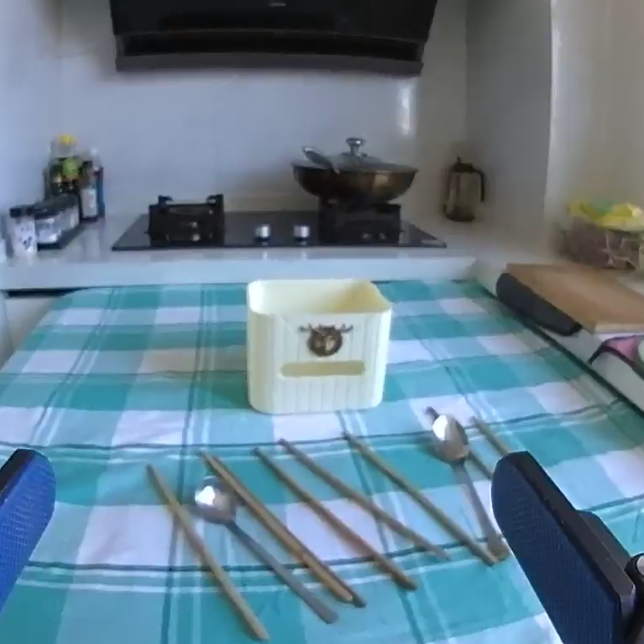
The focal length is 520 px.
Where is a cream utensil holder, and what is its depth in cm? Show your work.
Pixel: (316, 337)
Opposite edges: (247, 346), (387, 346)
Span in pixels = 387 - 247 = 140 px
Real span ≈ 15.7 cm
Depth = focal length × real span / span in pixels = 520 × 15.7 / 140 = 58.3 cm
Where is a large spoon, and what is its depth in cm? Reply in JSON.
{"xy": [213, 504], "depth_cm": 42.4}
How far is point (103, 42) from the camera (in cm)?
133.3
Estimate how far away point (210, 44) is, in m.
1.279
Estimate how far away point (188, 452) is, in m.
0.518
